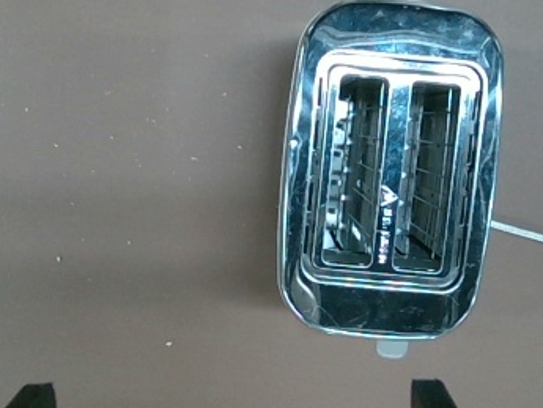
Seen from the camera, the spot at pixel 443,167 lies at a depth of 46.5 centimeters.
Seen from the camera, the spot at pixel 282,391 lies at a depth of 64.7 centimeters.
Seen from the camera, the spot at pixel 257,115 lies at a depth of 61.0 centimeters.
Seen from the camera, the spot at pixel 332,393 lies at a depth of 64.7 centimeters.
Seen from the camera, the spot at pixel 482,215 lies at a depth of 44.9 centimeters.
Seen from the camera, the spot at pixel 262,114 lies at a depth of 61.0 centimeters.
